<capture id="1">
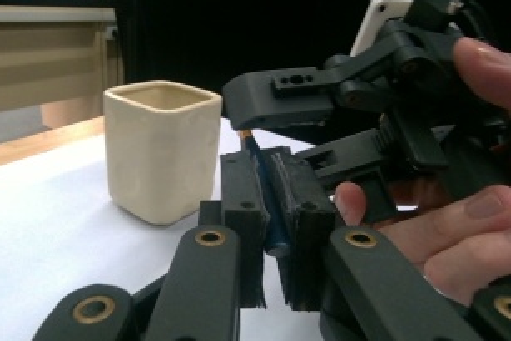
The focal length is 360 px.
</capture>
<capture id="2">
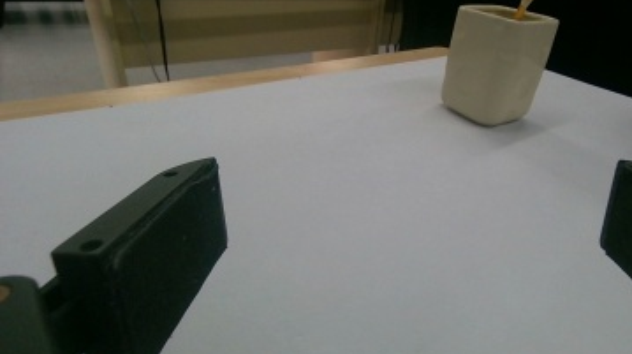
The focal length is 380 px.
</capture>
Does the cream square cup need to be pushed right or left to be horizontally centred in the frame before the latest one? Right.
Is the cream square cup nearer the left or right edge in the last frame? Right.
